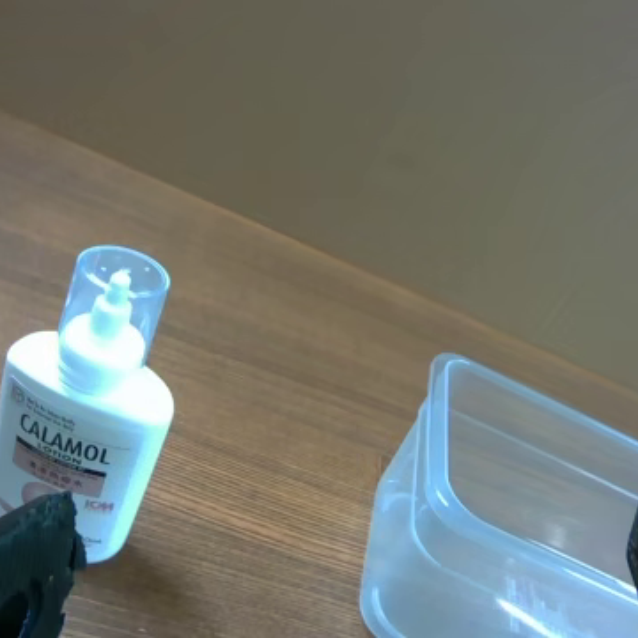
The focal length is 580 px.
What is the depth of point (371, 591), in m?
0.279
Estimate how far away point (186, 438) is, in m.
0.327
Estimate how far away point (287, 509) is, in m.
0.316
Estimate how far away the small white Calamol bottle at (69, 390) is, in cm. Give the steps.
Actual size ≈ 5.8 cm
Opposite edges: (6, 367), (167, 427)
Apparent size = √((167 − 6)² + (427 − 367)²) = 172 px
Depth = focal length × actual size ÷ apparent size = 580 × 5.8 ÷ 172 = 19.6 cm
